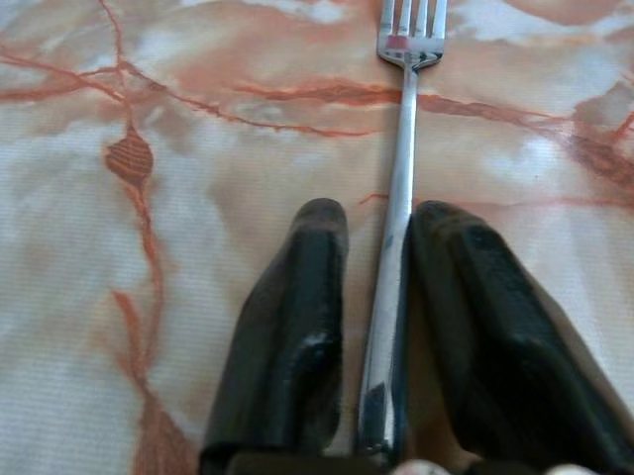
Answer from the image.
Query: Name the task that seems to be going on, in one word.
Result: Grasping
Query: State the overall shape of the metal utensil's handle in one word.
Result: Elongated
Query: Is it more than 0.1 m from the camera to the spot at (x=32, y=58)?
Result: yes
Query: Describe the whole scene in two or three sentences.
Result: A shiny silver fork lies on a pale, marble-patterned surface with reddish-brown veins. Two black gripper fingers reach in from the bottom of the view, one on each side of the fork's handle.
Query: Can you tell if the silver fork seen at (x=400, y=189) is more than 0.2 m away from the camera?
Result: no
